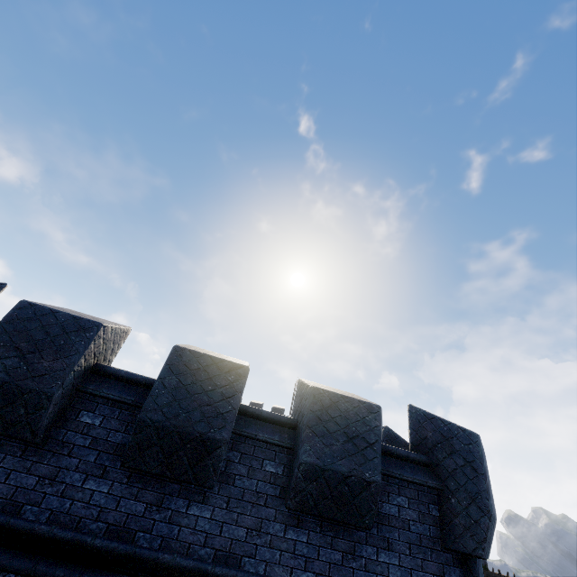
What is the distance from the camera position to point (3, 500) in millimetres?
3773

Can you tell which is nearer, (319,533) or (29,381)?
(29,381)

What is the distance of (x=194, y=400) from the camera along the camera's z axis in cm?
450

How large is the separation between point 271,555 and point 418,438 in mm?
3378

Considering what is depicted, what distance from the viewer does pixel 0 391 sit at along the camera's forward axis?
4.02 m

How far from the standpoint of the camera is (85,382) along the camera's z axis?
15.4 ft

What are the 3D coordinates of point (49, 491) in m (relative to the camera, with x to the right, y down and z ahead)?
(-3.26, 2.77, 3.92)

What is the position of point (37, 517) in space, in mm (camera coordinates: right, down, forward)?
(-3276, 2993, 3764)

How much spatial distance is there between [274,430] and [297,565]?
70.3 inches

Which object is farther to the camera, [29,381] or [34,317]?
[34,317]

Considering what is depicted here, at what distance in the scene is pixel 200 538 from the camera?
4.04 metres

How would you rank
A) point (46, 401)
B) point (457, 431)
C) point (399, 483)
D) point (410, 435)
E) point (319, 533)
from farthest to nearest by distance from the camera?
point (410, 435) → point (457, 431) → point (399, 483) → point (319, 533) → point (46, 401)

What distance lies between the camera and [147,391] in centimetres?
493

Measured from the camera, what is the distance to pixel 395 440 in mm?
7680

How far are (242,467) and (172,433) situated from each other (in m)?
1.28

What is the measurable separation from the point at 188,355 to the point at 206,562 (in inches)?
110

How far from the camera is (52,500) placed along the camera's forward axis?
388cm

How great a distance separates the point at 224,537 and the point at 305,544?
121cm

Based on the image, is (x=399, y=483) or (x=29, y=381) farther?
(x=399, y=483)

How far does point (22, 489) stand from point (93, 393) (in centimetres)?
133

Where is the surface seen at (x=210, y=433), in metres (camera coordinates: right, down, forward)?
(-1.17, 2.16, 4.31)

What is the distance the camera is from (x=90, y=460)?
421cm

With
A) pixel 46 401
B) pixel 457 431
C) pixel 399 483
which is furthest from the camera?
pixel 457 431
